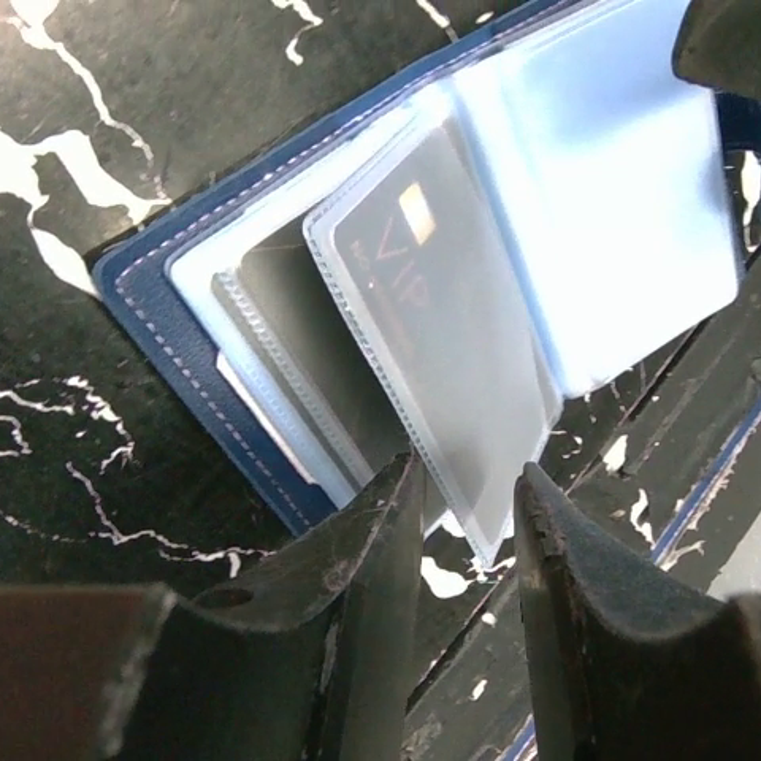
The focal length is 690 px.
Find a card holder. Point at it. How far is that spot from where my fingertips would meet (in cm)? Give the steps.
Where the fingertips would meet: at (465, 469), depth ≈ 14.9 cm
Card holder: at (420, 278), depth ≈ 14.6 cm
Ahead = object depth − fingertip depth = 14.6 − 14.9 = -0.3 cm
Right of the fingertips ≈ -0.9 cm
Down from the fingertips ≈ -4.1 cm
Straight-line distance = √(ahead² + right² + down²) = √((-0.3)² + (-0.9)² + (-4.1)²) = 4.2 cm
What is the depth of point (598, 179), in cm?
16.9
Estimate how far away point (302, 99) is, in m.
0.138
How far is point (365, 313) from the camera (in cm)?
13.2
